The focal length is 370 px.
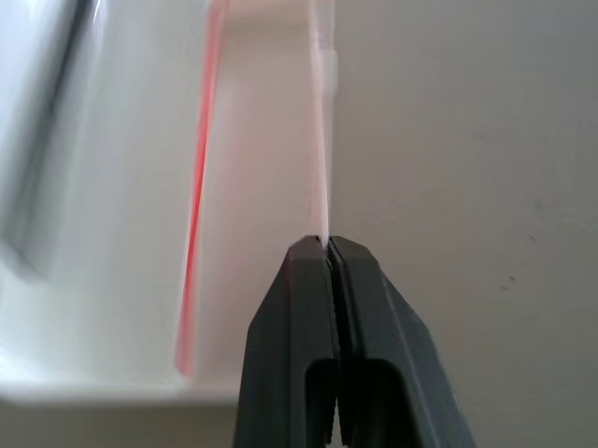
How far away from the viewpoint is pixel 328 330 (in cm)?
6.1

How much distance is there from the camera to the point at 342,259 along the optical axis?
0.252 feet

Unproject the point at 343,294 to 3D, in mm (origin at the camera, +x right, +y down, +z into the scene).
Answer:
(8, 13, 67)

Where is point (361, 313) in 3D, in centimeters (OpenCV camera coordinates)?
(1.0, 1.5, 6.2)

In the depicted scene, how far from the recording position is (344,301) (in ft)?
0.216

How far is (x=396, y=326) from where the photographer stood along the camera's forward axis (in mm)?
62

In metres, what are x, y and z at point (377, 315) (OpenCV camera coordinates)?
(0.013, 0.016, 0.062)

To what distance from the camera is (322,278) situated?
2.77 inches

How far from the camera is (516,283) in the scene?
4.26 inches

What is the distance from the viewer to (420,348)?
0.198 ft

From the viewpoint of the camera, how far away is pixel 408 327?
0.064 m

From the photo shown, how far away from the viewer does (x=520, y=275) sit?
109 mm
